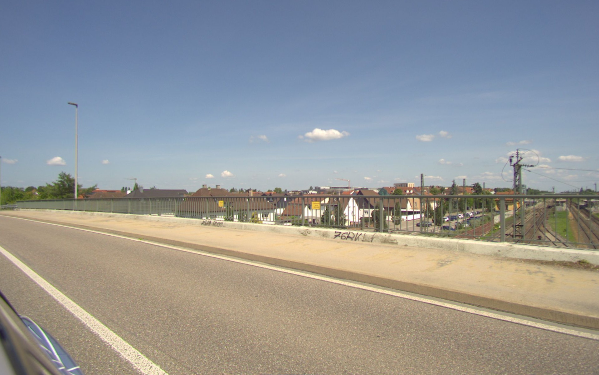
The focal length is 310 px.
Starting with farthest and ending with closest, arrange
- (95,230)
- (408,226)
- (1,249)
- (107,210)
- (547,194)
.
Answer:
1. (107,210)
2. (95,230)
3. (1,249)
4. (408,226)
5. (547,194)

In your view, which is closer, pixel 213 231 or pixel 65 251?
pixel 65 251

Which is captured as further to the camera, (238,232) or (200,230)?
(200,230)

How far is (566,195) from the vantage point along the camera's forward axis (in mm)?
5343

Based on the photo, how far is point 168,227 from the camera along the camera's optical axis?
40.8 ft

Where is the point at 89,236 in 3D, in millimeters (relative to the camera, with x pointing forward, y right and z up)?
(11341, -7473, -1770)

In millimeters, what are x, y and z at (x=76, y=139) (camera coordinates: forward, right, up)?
(24574, -17199, 3593)

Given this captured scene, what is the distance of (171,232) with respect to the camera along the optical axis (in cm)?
1067

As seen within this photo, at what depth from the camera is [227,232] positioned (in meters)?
10.4

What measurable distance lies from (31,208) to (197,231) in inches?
1298

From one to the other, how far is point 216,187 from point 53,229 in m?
46.1

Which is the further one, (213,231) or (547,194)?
(213,231)

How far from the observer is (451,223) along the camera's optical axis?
21.6 feet

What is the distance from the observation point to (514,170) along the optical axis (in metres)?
20.2

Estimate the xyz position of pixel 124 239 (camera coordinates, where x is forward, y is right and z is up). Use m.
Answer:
(10.43, -5.72, -1.73)

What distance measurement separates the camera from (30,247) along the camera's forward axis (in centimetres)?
909

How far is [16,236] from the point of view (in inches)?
478

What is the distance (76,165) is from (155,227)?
1707 centimetres

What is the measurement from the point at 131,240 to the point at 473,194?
9753mm

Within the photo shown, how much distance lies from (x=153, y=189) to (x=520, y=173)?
225ft

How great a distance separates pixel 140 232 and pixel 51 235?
3.96 m

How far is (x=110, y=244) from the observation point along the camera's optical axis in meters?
9.33

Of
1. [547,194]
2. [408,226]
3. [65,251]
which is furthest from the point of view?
[65,251]
